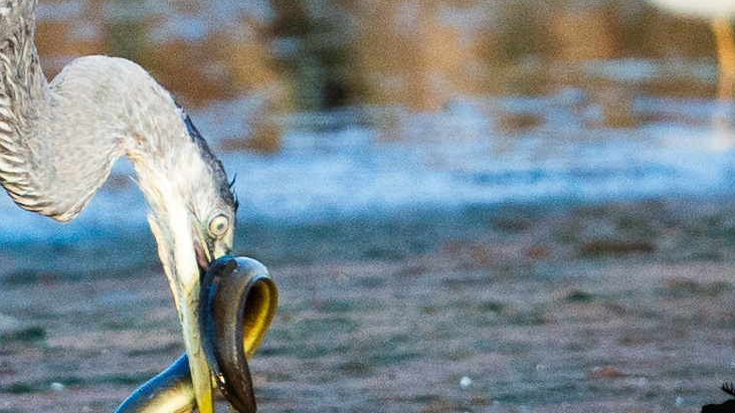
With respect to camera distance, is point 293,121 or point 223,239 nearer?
point 223,239

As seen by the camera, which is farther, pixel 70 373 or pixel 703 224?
pixel 703 224

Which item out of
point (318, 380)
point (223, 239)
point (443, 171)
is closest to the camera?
point (223, 239)

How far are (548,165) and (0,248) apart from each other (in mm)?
4418

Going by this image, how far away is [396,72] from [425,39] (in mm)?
2102

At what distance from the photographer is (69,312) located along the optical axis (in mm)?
16536

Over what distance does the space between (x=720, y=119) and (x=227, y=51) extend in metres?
4.76

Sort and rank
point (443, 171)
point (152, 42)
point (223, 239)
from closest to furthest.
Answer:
point (223, 239) < point (443, 171) < point (152, 42)

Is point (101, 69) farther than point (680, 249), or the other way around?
point (680, 249)

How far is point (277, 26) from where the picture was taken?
30.0 metres

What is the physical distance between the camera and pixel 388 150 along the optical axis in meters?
23.0

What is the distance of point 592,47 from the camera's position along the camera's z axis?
2946 centimetres

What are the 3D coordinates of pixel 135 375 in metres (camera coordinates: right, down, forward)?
(-0.92, 0.67, 14.58)

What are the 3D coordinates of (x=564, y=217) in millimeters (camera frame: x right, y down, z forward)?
(1041, 58, 19621)

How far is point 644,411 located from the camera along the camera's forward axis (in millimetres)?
13223

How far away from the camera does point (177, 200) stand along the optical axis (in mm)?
11227

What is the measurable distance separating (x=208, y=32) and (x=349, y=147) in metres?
6.26

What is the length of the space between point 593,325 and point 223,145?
296 inches

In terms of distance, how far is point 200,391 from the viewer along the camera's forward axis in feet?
35.2

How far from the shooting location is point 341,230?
63.9 feet

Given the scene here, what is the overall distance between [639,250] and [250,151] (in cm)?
501

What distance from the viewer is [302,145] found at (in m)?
23.1

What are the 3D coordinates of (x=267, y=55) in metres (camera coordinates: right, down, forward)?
(-0.76, -1.15, 28.05)
